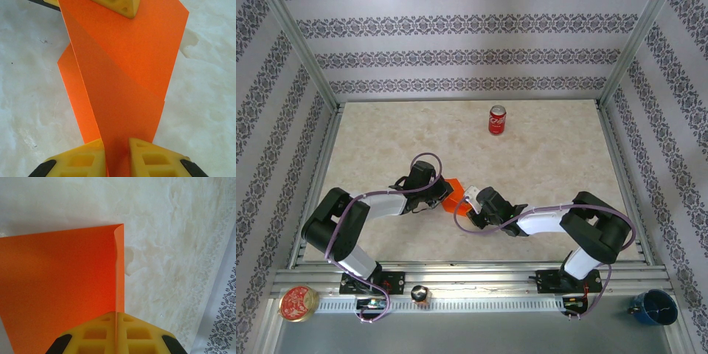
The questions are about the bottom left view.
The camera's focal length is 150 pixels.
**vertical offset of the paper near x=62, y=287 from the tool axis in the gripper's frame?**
0.017m up

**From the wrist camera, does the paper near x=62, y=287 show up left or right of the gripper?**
Left

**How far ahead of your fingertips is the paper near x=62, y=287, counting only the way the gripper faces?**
Approx. 0.011m

